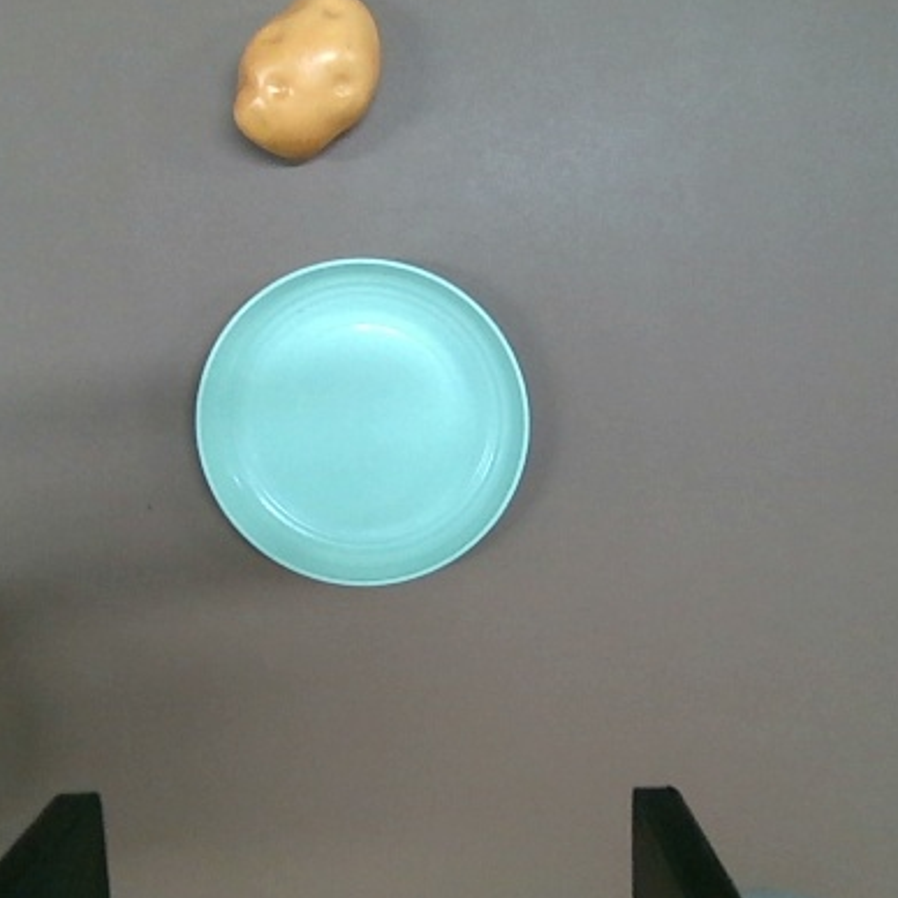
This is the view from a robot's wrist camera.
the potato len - 92 mm
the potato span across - 65 mm
